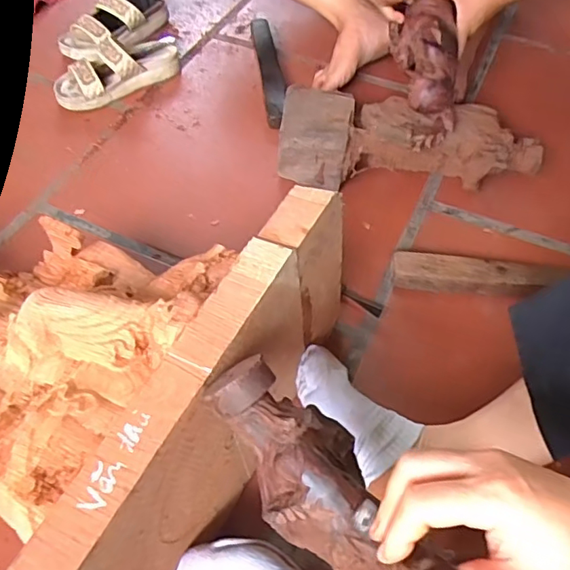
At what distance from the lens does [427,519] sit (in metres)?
0.276

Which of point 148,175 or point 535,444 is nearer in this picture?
point 535,444

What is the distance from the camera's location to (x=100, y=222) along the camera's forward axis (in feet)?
2.551

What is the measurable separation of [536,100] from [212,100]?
56.6 centimetres

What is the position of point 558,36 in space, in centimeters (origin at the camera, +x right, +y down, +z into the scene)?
(54.0, -49.0, 105.8)

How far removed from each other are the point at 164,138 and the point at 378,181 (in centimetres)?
35.8

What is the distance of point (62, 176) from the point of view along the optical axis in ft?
2.695

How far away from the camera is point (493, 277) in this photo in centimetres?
68.5

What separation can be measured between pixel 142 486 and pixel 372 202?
1.810 ft

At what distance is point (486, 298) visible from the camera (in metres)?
0.692

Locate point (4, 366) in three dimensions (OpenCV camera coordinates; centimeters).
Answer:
(-26.1, 7.5, 49.9)

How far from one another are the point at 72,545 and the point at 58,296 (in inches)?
8.52

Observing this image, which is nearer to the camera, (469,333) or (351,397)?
(351,397)

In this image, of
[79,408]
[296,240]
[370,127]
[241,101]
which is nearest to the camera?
[79,408]

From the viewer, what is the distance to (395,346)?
25.76 inches

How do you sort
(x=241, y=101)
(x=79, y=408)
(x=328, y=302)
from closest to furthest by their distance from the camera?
(x=79, y=408), (x=328, y=302), (x=241, y=101)

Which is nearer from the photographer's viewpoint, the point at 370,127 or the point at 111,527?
the point at 111,527

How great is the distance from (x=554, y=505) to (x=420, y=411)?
32.2cm

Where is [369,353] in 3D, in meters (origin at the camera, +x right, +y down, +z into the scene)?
(0.104, 0.084, 0.658)

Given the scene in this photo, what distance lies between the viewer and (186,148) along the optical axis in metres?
0.865

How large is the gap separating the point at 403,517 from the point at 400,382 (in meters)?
0.349

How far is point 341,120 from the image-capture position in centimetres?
75.6

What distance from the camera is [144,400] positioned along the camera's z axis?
0.375 m
